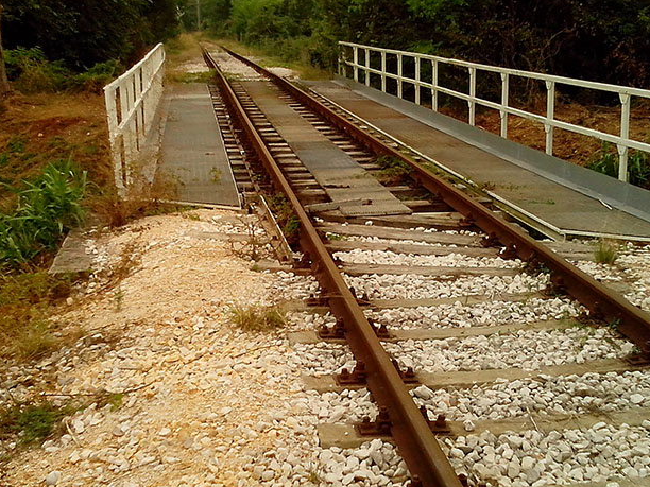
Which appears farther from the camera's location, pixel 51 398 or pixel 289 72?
pixel 289 72

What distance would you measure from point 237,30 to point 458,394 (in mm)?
78152

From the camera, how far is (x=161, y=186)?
980 cm

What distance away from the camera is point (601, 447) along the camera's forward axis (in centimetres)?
397

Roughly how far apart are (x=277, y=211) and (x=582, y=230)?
2970mm

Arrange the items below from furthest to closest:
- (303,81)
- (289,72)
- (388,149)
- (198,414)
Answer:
(289,72)
(303,81)
(388,149)
(198,414)

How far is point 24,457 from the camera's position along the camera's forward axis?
13.9 ft

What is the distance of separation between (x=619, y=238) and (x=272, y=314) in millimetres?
3576

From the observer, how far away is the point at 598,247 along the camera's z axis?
7.27 metres

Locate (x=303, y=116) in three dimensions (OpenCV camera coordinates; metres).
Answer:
(-0.43, -2.54, 17.78)

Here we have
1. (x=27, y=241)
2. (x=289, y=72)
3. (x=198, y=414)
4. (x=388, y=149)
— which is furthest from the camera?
(x=289, y=72)

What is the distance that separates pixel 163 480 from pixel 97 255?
413 cm

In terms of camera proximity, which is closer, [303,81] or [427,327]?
[427,327]

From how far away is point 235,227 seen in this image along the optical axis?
8.35 m

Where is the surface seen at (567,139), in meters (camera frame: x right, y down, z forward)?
(3.76, -1.61, 13.62)

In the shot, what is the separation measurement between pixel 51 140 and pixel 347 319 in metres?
10.6

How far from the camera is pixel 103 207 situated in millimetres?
8892

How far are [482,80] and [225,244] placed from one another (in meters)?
13.5

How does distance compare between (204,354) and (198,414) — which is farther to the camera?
(204,354)

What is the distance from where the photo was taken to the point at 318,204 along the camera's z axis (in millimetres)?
9038

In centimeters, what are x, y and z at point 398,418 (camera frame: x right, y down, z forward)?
(35, 83, 412)

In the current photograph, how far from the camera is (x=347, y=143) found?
13.7m

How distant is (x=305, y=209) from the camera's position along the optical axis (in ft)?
28.6
